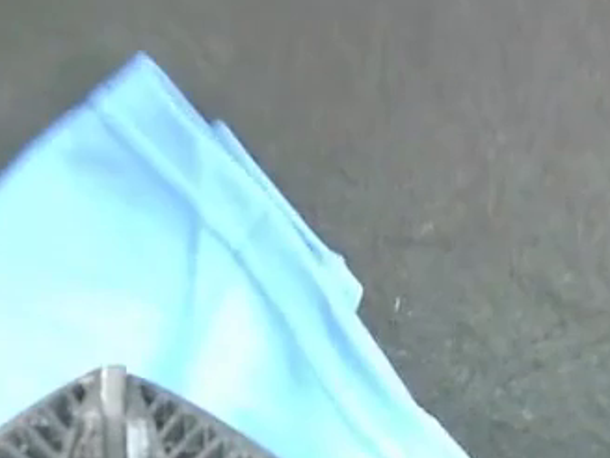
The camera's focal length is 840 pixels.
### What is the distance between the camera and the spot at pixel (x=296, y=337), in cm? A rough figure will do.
22

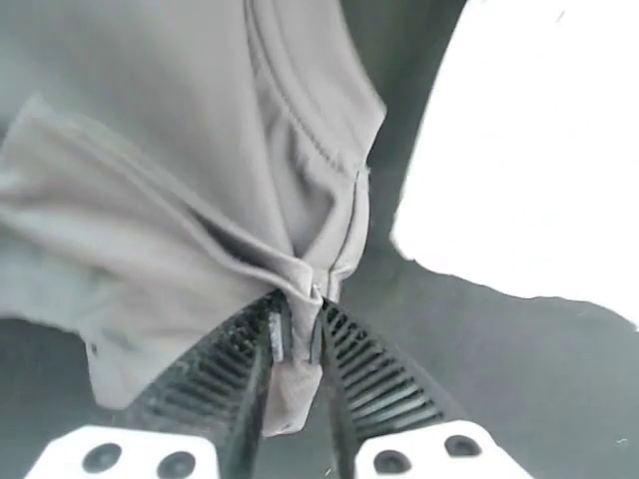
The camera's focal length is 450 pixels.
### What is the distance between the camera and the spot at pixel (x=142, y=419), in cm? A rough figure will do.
8

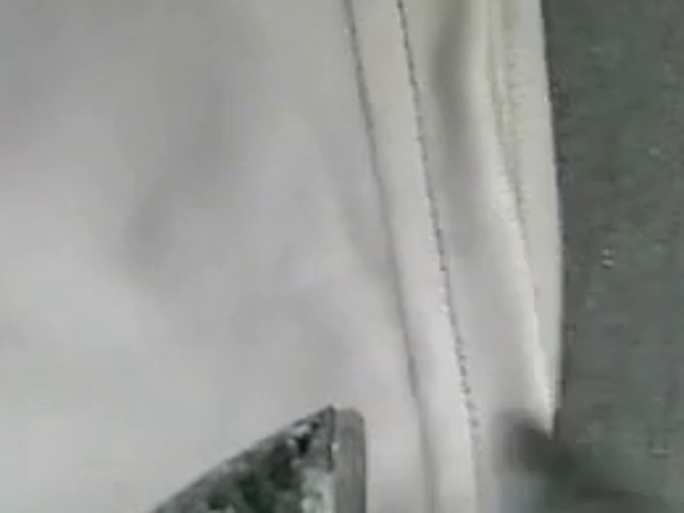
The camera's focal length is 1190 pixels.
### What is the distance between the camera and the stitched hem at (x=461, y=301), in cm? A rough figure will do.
15

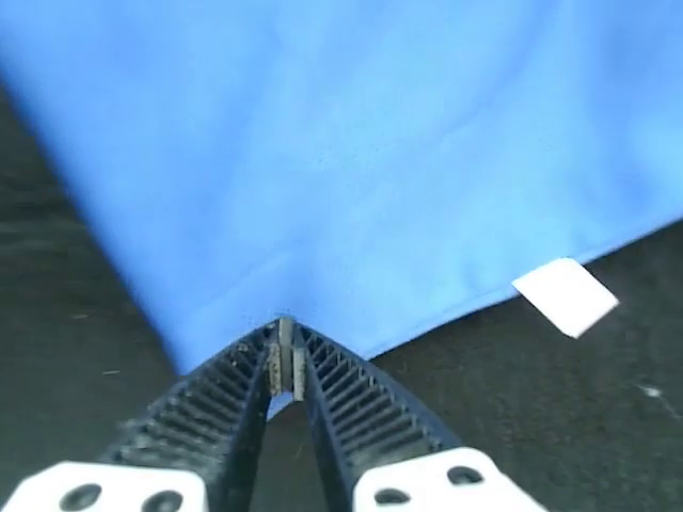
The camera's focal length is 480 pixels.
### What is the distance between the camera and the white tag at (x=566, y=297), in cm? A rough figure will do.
14

